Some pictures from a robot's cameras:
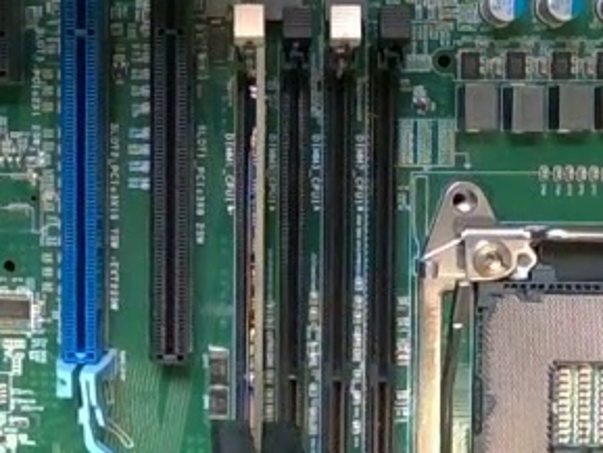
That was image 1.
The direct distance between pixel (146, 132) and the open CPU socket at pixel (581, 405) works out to 0.119 meters.
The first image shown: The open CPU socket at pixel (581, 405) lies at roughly 0.204 meters from the camera.
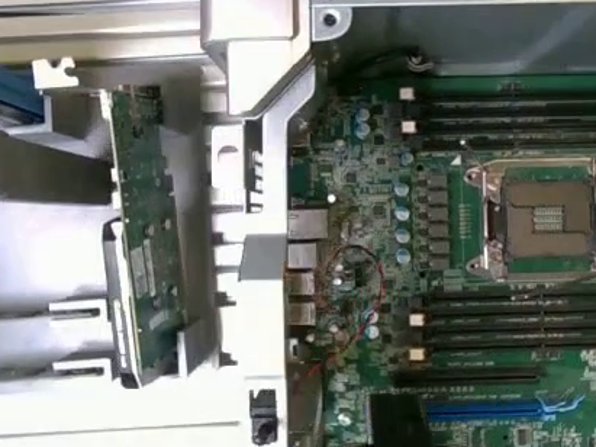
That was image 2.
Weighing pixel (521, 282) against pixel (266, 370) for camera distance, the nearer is pixel (266, 370).
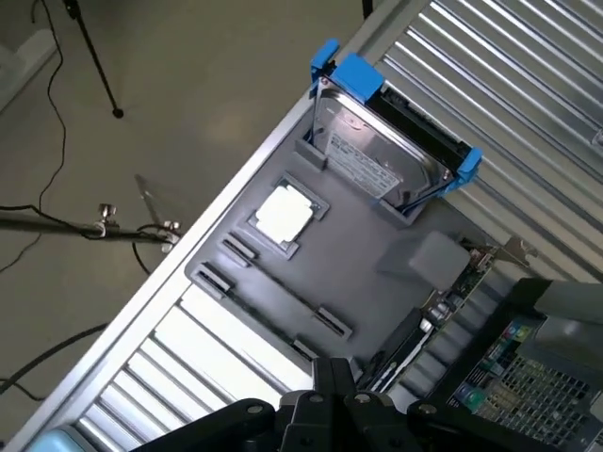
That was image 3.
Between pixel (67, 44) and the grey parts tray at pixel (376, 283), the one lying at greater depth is pixel (67, 44).
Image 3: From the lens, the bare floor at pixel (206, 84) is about 1.283 meters away.
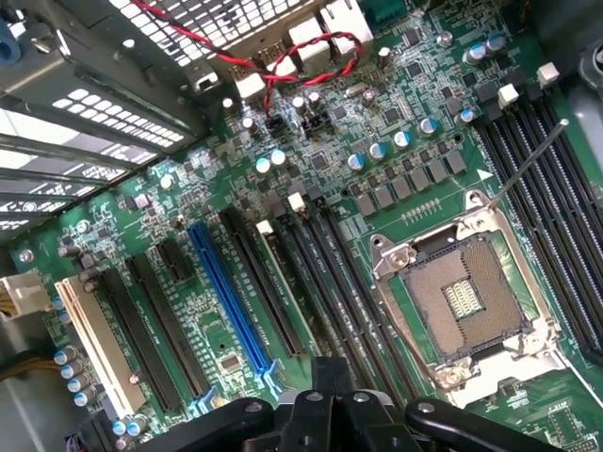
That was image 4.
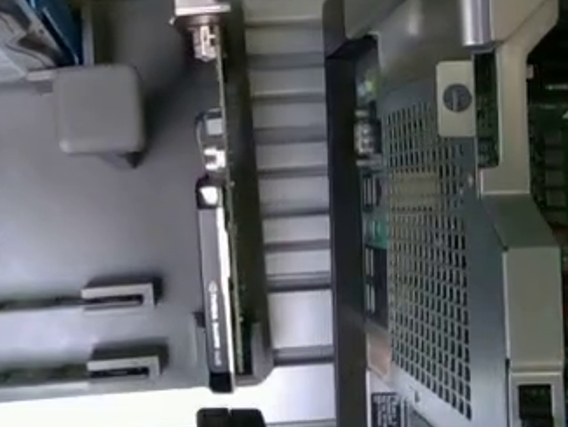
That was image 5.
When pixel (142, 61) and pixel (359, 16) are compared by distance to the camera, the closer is pixel (359, 16).
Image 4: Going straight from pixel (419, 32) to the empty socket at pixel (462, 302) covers 0.148 meters.
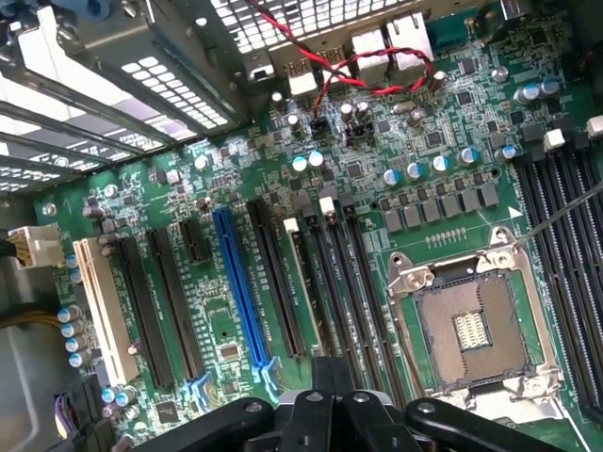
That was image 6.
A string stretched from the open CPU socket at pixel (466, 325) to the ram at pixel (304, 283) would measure 0.092 meters.
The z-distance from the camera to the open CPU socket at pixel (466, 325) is 0.202 meters.
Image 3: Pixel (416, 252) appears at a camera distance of 0.221 meters.
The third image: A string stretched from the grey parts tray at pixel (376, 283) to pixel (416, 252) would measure 0.136 meters.
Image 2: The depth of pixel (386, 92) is 0.356 meters.
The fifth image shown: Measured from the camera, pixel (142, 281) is 0.355 meters away.
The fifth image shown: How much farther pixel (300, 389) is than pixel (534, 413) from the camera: 0.161 meters.
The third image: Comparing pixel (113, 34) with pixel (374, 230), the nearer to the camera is pixel (374, 230).
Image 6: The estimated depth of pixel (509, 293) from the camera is 0.197 meters.
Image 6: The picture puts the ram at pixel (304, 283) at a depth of 0.202 meters.
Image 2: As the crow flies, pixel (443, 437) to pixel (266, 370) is 0.193 meters.
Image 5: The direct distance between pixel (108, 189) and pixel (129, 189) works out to 0.011 meters.
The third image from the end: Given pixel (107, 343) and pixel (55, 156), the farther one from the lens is pixel (107, 343).
